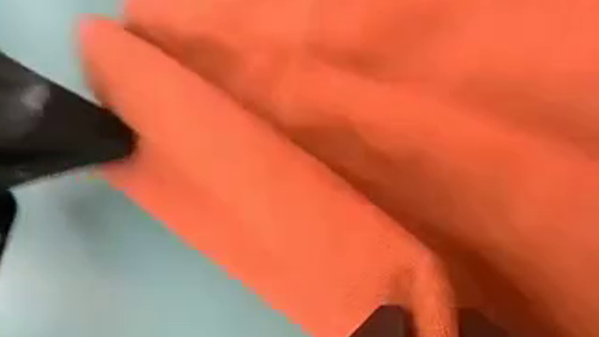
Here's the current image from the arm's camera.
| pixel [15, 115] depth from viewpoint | 24.4 cm. |
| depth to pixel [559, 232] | 13.8 cm. |
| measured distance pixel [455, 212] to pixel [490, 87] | 3.4 cm. |
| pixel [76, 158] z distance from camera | 25.1 cm. |
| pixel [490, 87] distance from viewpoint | 15.5 cm. |
